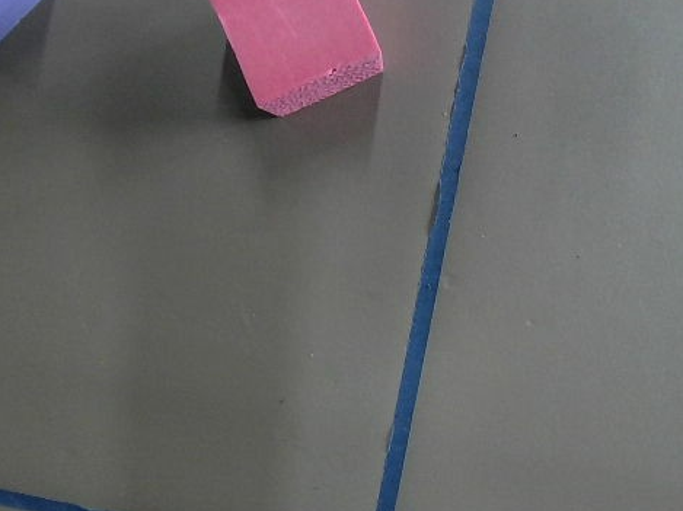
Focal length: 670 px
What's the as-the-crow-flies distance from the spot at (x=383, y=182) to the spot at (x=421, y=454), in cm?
roughly 14.9cm
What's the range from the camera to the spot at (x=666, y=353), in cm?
roughly 34.9cm
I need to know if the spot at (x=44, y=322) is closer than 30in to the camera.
yes
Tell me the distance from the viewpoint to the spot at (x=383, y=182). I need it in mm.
roughly 353mm
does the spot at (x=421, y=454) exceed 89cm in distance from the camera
no
